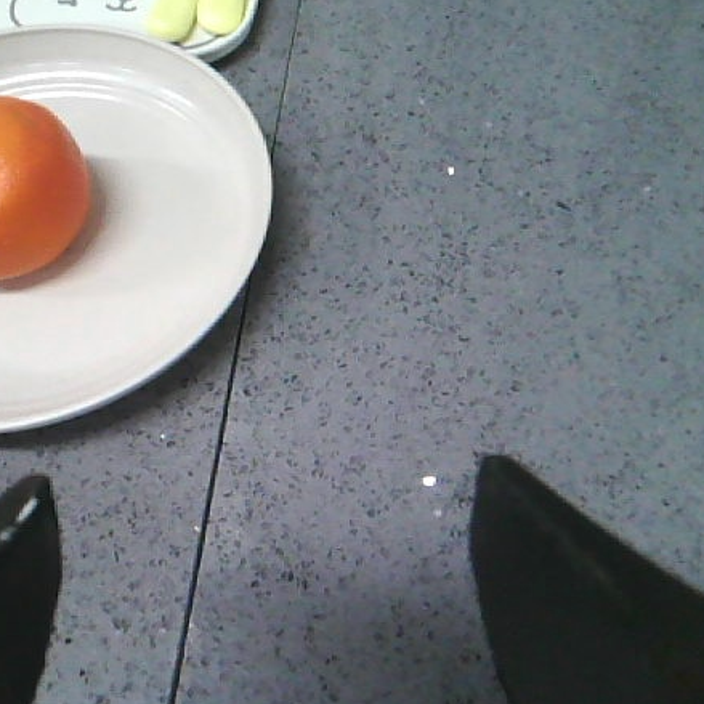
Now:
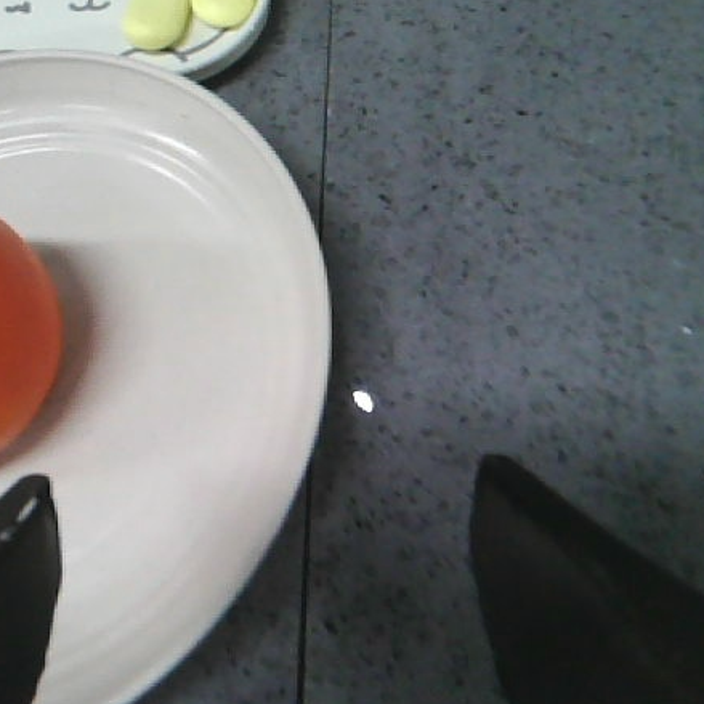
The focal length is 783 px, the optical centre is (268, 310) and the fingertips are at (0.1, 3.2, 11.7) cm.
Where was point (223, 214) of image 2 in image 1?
[205, 148]
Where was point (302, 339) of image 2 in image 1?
[251, 219]
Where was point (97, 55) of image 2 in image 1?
[129, 32]
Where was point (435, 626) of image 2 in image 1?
[311, 404]
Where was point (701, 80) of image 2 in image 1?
[527, 107]
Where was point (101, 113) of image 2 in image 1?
[127, 73]
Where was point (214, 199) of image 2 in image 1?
[200, 138]
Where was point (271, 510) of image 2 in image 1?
[215, 310]
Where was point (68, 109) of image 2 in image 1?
[102, 69]
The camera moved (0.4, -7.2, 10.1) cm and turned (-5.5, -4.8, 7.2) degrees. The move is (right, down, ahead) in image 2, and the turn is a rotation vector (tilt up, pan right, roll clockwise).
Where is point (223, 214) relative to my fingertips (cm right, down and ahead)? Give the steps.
Same point in image 1: (205, 148)
Lens distortion: small
Corrected for the turn = (205, 148) rotated by (5.5, 4.8, -7.2) degrees = (245, 74)
Disparity in y = 74 - 214 = -140 px
Pixels from centre = 74 - 310 = -236 px
Depth = (focal length * move down - pixels from centre * move ahead) / disparity = (783 * (-7.2) - (-236) * 10.1) / (-140) = (-5637.6 - (-2383.6)) / (-140) = -3254 / (-140) = 23.2 cm
Right of the camera = (x - centre x) * depth / focal length = (223 - 268) * 23.2 / 783 = -1.3 cm
Down from the camera = (y - centre y) * depth / focal length = (214 - 310) * 23.2 / 783 = -2.8 cm
Offset = (right, down, depth) - fingertips = (-1.3, -2.8, 23.2) - (0.1, 3.2, 11.7) = (-1.4, -6.0, 11.5) cm
Between the fingers? no
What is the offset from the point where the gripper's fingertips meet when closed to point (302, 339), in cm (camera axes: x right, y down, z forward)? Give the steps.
Same point in image 1: (251, 219)
Lens distortion: small
Corrected for the turn = (251, 219) rotated by (5.5, 4.8, -7.2) degrees = (301, 140)
Disparity in y = 140 - 339 = -199 px
Pixels from centre = 140 - 310 = -170 px
Depth = (focal length * move down - pixels from centre * move ahead) / disparity = (783 * (-7.2) - (-170) * 10.1) / (-199) = (-5637.6 - (-1717)) / (-199) = -3920.6 / (-199) = 19.7 cm
Right of the camera = (x - centre x) * depth / focal length = (302 - 268) * 19.7 / 783 = 0.9 cm
Down from the camera = (y - centre y) * depth / focal length = (339 - 310) * 19.7 / 783 = 0.7 cm
Offset = (right, down, depth) - fingertips = (0.9, 0.7, 19.7) - (0.1, 3.2, 11.7) = (0.8, -2.5, 8.0) cm
Between the fingers? no
